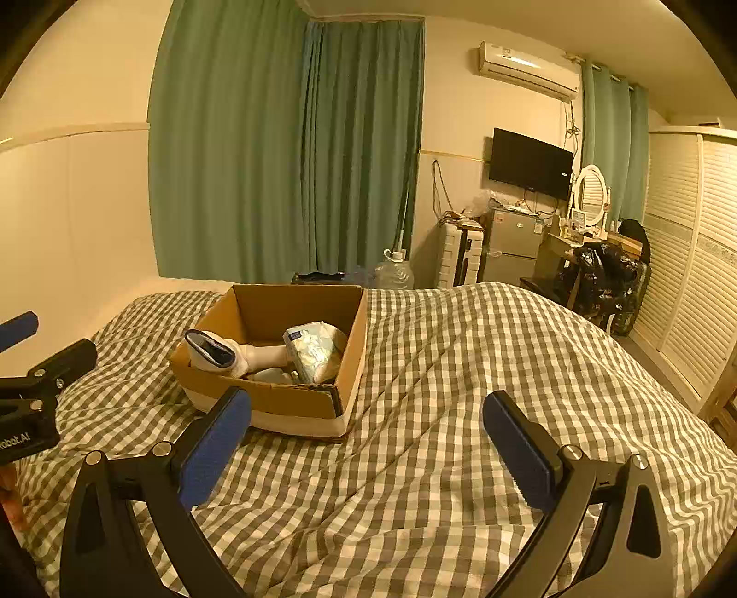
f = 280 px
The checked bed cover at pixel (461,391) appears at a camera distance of 12.5 in.
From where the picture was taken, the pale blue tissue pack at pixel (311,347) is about 12.7 in away.
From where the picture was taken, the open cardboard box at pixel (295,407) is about 10.9 in away.
